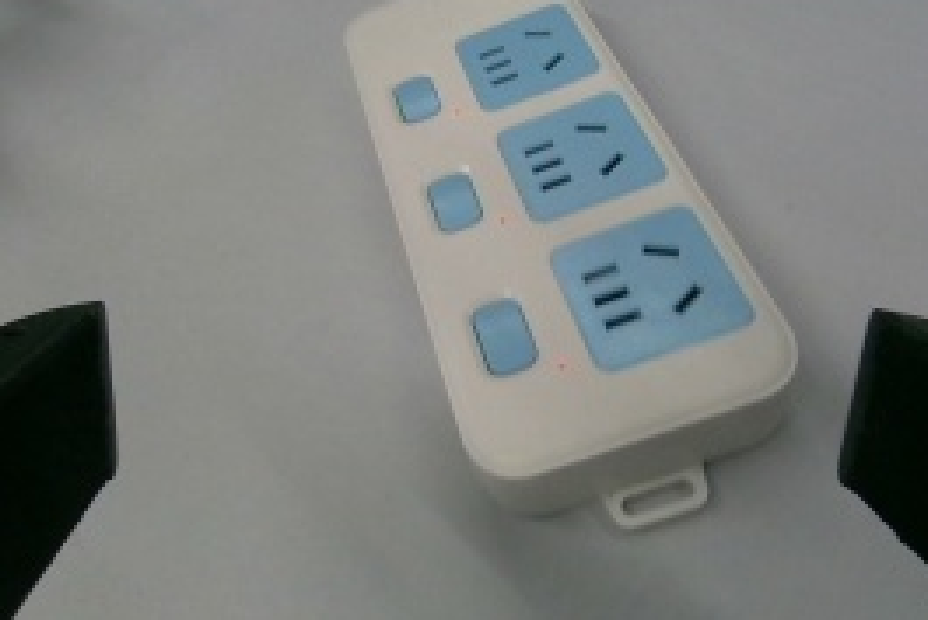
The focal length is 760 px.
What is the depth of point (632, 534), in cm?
16.6
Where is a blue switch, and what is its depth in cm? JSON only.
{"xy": [499, 324], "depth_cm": 17.2}
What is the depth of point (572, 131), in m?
0.196
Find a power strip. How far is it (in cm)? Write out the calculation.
Location: (614, 338)
Edge pixels: (425, 305), (699, 190)
Span in pixels = sqrt((699 - 425)^2 + (305 - 190)^2) = 297 px
Real span ≈ 6.9 cm
Depth = focal length * real span / span in pixels = 760 * 6.9 / 297 = 17.7 cm
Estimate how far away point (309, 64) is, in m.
0.290
